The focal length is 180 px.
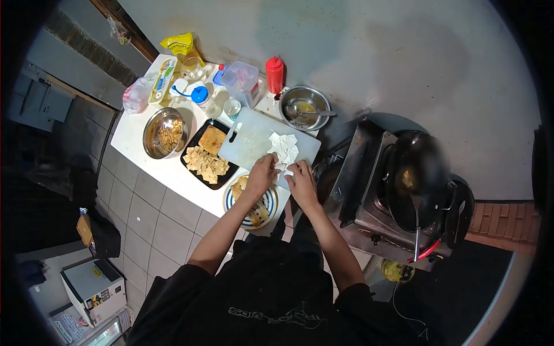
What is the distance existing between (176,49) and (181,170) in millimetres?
515

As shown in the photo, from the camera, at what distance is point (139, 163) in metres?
0.658

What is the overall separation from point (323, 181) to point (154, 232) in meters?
1.524

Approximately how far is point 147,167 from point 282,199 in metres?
0.620

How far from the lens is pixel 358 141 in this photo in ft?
2.110

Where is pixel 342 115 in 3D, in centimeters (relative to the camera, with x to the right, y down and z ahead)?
(30.0, -24.7, 71.5)

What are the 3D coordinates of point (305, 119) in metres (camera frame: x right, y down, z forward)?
(0.121, -0.200, 0.668)

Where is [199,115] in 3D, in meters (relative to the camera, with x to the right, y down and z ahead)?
(-0.319, -0.237, 0.684)

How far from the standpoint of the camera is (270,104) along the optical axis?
0.679 meters

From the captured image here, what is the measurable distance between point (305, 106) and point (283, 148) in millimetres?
228

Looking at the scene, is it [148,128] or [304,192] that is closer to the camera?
[304,192]

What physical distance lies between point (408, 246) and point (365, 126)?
0.556 metres

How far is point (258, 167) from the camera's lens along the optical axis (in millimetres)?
495

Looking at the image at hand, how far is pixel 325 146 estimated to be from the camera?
3.887ft

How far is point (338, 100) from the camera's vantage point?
0.617 metres

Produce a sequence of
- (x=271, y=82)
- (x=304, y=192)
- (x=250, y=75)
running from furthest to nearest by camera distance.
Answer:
(x=271, y=82)
(x=250, y=75)
(x=304, y=192)

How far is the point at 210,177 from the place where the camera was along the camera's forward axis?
2.096ft

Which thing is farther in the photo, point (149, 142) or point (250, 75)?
point (149, 142)

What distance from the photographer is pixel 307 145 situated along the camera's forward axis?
1.850ft

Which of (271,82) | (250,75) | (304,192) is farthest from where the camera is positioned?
(271,82)

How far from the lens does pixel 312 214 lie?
449mm

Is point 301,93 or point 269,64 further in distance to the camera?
point 301,93

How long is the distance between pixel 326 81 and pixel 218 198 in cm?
57.8
